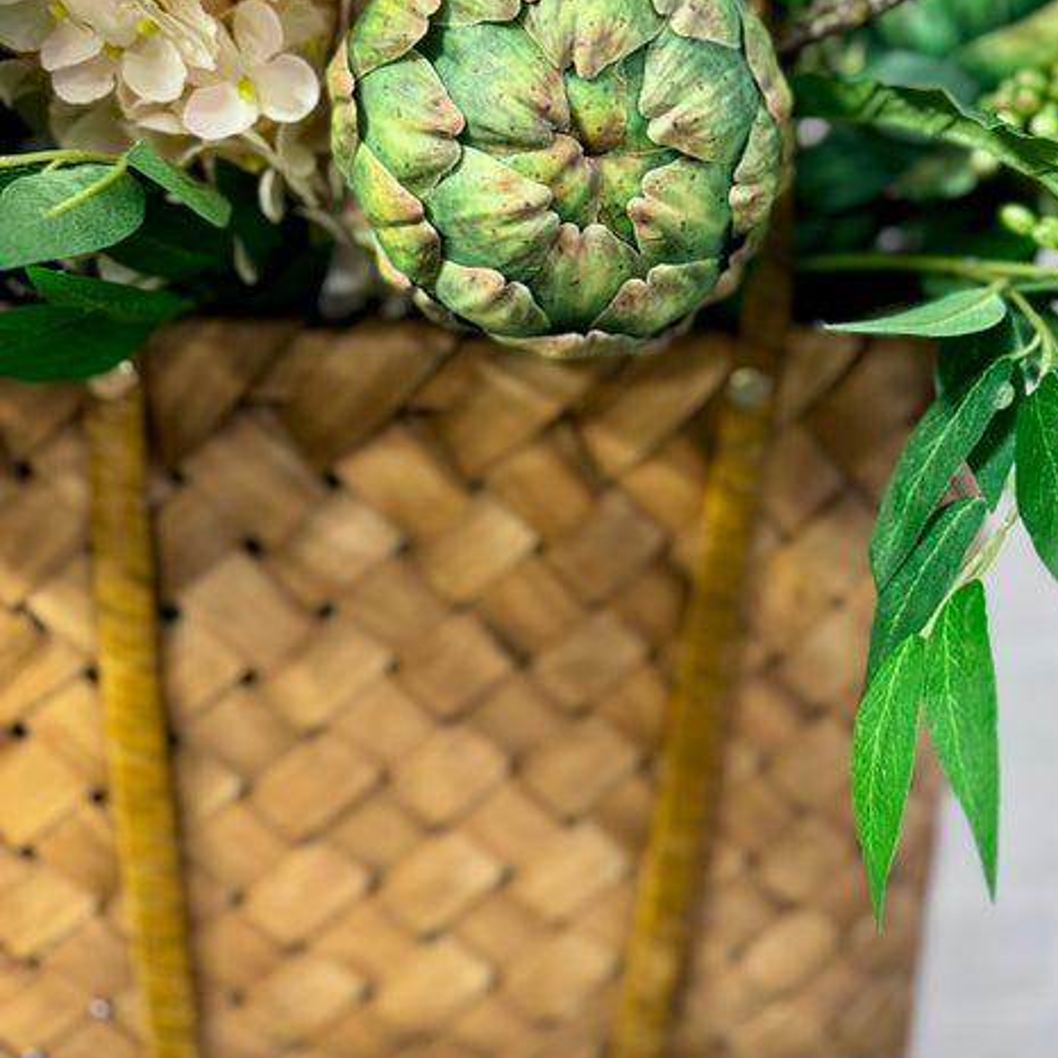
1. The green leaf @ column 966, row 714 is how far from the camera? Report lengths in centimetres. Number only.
41.0
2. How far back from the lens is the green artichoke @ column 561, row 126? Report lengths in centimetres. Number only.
44.0
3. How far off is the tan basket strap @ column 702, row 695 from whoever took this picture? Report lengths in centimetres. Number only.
54.9
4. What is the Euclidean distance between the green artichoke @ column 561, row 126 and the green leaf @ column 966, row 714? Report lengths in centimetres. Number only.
13.9
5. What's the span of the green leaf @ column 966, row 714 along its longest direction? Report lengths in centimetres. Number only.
5.7
